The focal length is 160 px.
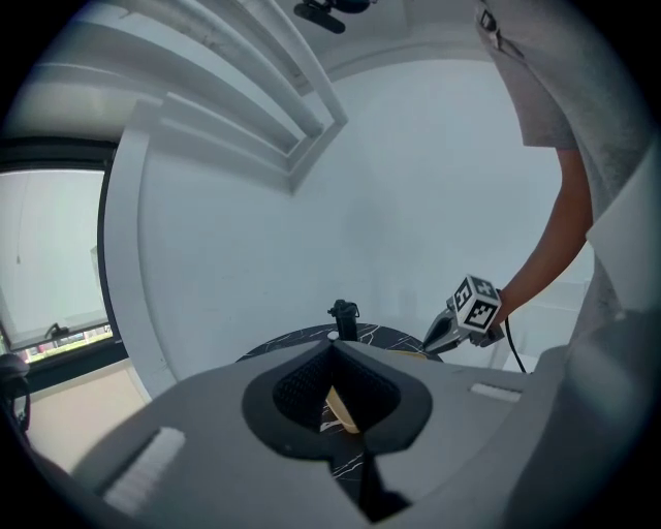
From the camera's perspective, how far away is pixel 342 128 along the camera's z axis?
2.911 ft

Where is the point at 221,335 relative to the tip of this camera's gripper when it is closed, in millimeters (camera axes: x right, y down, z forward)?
(-453, 240, 424)

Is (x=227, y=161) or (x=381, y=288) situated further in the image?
(x=381, y=288)

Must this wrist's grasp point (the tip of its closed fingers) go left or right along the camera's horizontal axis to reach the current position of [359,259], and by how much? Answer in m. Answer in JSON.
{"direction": "right", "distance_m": 0.182}

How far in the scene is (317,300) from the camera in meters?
1.119

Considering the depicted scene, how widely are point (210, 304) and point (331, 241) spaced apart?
767 mm

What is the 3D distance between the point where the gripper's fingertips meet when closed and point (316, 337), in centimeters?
69.3

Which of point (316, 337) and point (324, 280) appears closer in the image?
point (316, 337)

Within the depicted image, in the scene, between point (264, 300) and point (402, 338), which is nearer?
point (402, 338)

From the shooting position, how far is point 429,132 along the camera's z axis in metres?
0.683

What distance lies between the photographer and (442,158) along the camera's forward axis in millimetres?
686

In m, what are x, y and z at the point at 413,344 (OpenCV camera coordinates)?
(0.325, 0.313, 0.525)

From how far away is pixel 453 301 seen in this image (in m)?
0.268

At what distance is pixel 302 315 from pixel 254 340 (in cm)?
37.9

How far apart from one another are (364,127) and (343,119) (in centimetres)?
15.8

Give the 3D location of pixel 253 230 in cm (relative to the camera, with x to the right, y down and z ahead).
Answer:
(-39.8, -17.5, 75.9)

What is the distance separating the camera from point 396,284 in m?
0.899

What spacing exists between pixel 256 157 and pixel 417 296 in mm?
1291

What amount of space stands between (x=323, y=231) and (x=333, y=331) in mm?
631

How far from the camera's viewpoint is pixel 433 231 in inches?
30.65

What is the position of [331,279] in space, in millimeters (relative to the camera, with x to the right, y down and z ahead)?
(8, 105, 1063)

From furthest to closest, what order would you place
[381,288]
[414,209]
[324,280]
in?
[324,280] > [381,288] > [414,209]

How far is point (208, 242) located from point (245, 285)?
0.258 meters

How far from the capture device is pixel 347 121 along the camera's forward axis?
862 mm

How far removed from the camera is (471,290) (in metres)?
0.216

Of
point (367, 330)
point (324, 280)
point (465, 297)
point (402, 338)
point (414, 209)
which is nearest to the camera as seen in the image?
point (465, 297)

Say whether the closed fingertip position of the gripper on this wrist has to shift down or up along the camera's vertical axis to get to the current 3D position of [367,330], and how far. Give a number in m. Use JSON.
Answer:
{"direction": "down", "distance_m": 0.268}
